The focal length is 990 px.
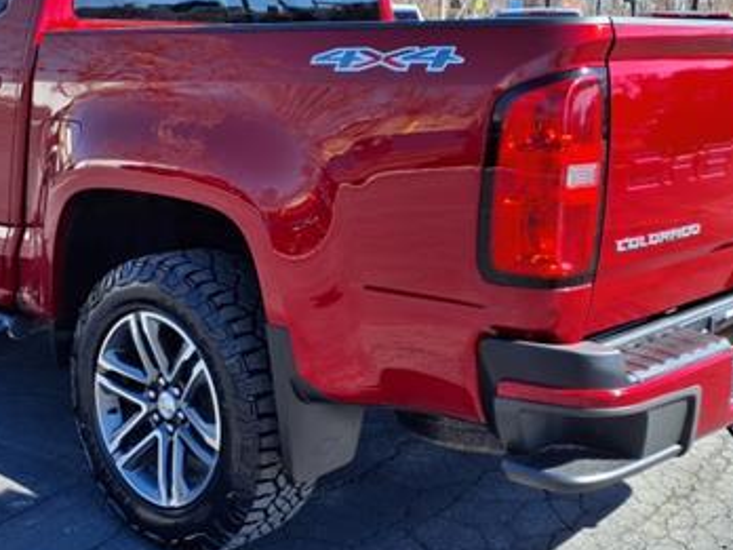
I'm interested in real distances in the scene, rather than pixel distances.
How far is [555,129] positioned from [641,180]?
0.32 m

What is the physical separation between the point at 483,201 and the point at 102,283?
1.43m

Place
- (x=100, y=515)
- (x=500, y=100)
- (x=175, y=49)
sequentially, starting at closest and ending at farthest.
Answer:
1. (x=500, y=100)
2. (x=175, y=49)
3. (x=100, y=515)

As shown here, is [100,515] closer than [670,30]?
No

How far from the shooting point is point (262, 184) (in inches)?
99.5

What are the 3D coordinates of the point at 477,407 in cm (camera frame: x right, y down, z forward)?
(25, 30, 232)

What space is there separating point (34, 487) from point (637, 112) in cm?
233

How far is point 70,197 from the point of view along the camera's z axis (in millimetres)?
3059

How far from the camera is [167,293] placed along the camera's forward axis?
2808mm

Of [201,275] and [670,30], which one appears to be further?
[201,275]

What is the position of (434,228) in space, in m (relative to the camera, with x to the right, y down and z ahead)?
(0.15, -0.11, 2.24)

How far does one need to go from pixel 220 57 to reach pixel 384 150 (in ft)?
2.02

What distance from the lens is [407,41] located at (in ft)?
7.30

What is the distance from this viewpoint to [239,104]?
2566 millimetres

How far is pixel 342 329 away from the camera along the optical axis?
2474mm

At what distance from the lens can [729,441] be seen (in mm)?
4022

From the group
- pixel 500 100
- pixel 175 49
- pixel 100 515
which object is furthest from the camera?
pixel 100 515

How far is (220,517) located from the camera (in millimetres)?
2828

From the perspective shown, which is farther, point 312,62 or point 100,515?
point 100,515

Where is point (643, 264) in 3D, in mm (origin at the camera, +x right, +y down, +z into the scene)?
(638, -28, 2383)

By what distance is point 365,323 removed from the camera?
243 cm

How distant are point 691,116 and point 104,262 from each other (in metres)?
1.99

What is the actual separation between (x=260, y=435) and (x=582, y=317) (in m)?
0.96
